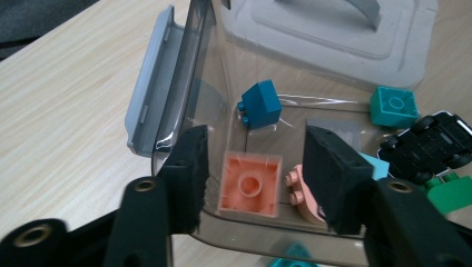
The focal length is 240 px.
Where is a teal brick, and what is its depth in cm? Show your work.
Location: (393, 106)
Opposite edges: (391, 127), (397, 90)
Apparent span = √((397 - 391)² + (127 - 90)²) = 37 px
Actual span ≈ 3.7 cm
Depth = focal length × actual span / apparent span = 240 × 3.7 / 37 = 24.0 cm
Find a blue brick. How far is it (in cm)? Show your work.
Location: (262, 104)
Opposite edges: (253, 86), (266, 126)
Apparent span = √((266 - 253)² + (126 - 86)²) = 42 px
Actual span ≈ 4.1 cm
Depth = focal length × actual span / apparent span = 240 × 4.1 / 42 = 23.4 cm
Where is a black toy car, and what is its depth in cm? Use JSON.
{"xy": [429, 146], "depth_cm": 19.2}
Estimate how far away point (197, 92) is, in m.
0.132
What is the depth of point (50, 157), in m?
0.241
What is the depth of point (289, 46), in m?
0.275
